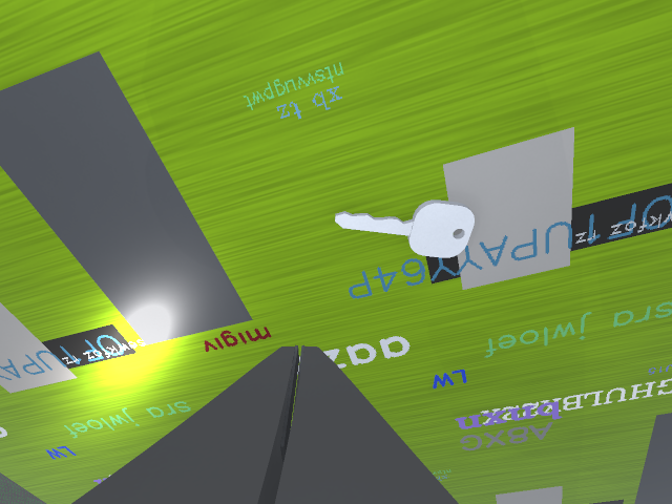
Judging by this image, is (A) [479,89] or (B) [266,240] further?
(B) [266,240]

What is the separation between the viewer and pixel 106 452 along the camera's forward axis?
0.20 meters

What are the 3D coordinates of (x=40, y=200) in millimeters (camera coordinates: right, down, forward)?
(-99, -17, 120)

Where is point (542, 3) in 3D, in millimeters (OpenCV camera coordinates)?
(52, -63, 91)

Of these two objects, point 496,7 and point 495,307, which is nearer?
point 496,7

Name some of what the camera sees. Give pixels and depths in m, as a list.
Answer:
- key [422,228]: 0.121 m

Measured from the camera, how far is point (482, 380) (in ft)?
0.54

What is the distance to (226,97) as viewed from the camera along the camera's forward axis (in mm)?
103

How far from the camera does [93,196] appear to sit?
0.392 feet

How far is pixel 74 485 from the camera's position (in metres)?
0.22

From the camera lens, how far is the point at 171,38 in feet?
0.31

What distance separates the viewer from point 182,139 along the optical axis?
0.358 feet

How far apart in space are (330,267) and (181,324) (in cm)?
6.9

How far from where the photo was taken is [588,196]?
118 mm

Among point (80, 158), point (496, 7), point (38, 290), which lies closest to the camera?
point (496, 7)

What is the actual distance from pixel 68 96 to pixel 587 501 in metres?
0.33

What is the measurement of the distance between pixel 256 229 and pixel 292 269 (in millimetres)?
20

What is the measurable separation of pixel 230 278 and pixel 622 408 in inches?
7.71
